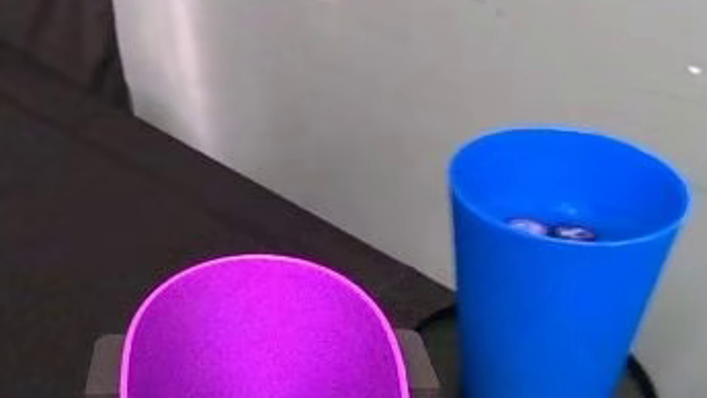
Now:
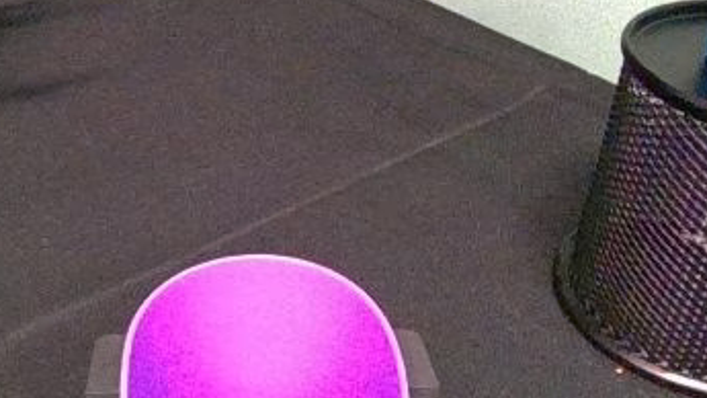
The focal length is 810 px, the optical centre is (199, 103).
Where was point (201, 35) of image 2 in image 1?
[59, 266]
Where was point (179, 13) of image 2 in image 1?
[37, 237]
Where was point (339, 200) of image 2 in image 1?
out of view
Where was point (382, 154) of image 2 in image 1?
out of view
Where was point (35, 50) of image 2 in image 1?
out of view
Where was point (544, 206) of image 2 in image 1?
out of view
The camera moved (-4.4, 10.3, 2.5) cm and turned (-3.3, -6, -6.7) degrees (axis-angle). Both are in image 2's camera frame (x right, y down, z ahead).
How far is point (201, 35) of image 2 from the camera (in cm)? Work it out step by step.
Match in image 1: (59, 266)
Lens distortion: small
Without the rotation = (59, 266) rotated by (3.3, 6, 6.7) degrees = (131, 204)
Shift in y = 204 − 35 = 169 px
Pixels from centre = 204 − 103 = 101 px
Depth = (focal length × move down − pixels from centre × move ahead) ÷ shift = (810 × 10.3 − 101 × 2.5) ÷ 169 = (8343 − 252.5) ÷ 169 = 8090.5 ÷ 169 = 47.9 cm
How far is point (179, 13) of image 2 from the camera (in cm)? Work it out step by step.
Match in image 1: (37, 237)
Lens distortion: small
Without the rotation = (37, 237) rotated by (3.3, 6, 6.7) degrees = (113, 173)
Shift in y = 173 − 13 = 160 px
Pixels from centre = 173 − 103 = 70 px
Depth = (focal length × move down − pixels from centre × move ahead) ÷ shift = (810 × 10.3 − 70 × 2.5) ÷ 160 = (8343 − 175) ÷ 160 = 8168 ÷ 160 = 51.0 cm
